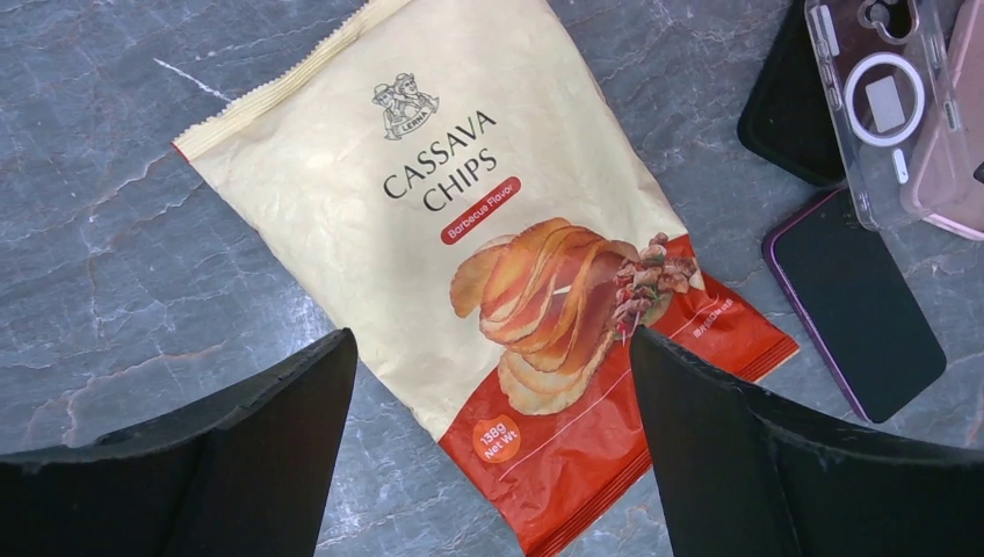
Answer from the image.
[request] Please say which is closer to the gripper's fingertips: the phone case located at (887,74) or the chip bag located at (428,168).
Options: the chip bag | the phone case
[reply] the chip bag
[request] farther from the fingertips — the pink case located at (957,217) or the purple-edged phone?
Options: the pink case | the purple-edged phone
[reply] the pink case
